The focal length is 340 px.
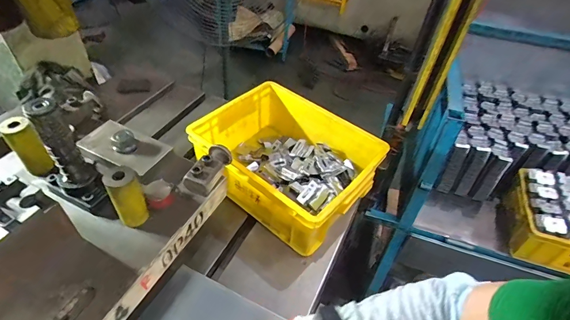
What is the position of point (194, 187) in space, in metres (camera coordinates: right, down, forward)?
(-0.148, 0.046, 0.559)

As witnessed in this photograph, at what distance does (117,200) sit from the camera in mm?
475

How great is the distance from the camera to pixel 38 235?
42.0 centimetres

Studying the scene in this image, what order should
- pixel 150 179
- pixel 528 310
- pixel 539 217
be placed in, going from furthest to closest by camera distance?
1. pixel 539 217
2. pixel 150 179
3. pixel 528 310

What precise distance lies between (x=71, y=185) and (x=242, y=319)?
34.0cm

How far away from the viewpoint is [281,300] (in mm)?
603

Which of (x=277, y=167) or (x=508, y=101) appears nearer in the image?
(x=277, y=167)

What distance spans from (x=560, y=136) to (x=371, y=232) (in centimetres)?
86.2

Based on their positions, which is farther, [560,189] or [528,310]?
[560,189]

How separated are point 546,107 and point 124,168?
150.0cm

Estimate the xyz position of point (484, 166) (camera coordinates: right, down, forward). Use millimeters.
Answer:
(626, 19, 1066)

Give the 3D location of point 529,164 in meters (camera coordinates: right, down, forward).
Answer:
(0.759, 0.015, 1.052)

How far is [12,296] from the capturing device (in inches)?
16.02

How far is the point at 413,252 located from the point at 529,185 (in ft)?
1.297

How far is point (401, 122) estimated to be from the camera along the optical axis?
892 mm

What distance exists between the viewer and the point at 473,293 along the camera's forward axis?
1.212 ft

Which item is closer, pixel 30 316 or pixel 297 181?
pixel 30 316

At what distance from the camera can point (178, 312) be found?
564 millimetres

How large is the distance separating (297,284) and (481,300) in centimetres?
33.1

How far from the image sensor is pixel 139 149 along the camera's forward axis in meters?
0.612

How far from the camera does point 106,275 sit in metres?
0.459

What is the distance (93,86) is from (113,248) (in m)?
0.625

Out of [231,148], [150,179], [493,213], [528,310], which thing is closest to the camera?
[528,310]
